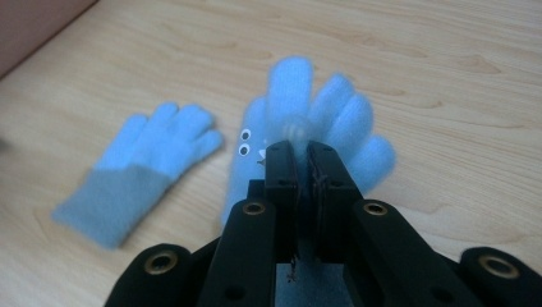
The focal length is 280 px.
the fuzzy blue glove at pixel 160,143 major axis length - 0.13 m
